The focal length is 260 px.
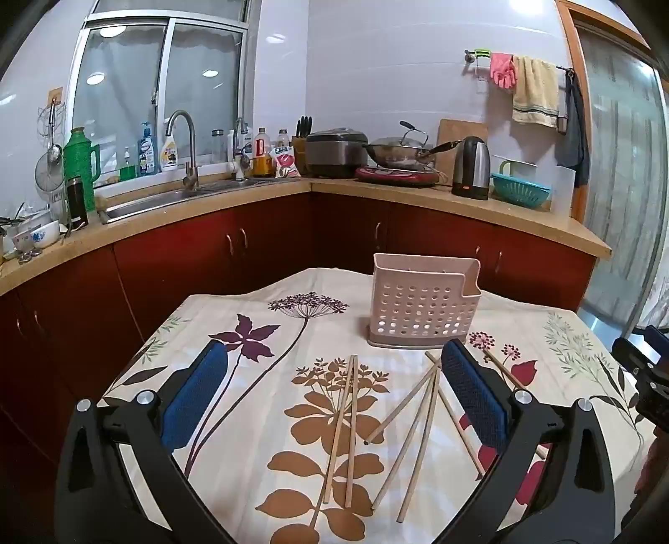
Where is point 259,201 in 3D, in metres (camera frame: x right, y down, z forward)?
(-0.260, -0.235, 0.837)

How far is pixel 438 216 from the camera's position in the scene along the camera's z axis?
2.457ft

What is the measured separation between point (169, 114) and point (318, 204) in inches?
39.23

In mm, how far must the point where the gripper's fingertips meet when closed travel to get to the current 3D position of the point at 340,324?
350

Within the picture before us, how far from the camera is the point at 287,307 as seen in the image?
1.713 feet

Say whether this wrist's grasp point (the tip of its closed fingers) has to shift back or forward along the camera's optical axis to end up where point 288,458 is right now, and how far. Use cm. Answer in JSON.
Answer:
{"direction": "forward", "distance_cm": 10.4}

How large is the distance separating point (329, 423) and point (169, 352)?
30.1 cm

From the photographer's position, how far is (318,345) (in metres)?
0.420

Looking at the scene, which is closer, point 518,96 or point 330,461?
point 330,461

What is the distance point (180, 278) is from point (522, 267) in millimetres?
1023

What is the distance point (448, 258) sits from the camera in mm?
405

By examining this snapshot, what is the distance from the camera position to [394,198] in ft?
2.680

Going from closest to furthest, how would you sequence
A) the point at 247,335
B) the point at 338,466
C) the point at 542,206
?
the point at 338,466 → the point at 247,335 → the point at 542,206

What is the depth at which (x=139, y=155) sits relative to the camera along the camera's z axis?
831mm

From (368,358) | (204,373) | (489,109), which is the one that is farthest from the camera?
(489,109)

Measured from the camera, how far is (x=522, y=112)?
0.765m

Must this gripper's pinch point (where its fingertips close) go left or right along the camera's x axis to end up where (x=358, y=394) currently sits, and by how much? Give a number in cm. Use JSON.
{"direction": "right", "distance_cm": 3.2}

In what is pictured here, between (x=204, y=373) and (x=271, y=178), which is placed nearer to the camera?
(x=204, y=373)

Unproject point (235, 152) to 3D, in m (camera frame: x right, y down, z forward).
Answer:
(-0.525, -0.621, 1.181)

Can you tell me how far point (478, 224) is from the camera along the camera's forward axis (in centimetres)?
67.7

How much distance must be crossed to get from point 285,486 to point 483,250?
76.2 cm

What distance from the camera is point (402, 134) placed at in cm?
123.6

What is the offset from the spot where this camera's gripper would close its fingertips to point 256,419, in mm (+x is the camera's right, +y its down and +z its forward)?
(-102, 156, 151)

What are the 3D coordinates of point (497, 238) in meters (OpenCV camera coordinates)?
(0.482, -0.095, 0.656)

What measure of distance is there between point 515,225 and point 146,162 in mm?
1449

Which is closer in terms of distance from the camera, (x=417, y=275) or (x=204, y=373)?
(x=204, y=373)

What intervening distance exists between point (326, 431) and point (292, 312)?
26.9cm
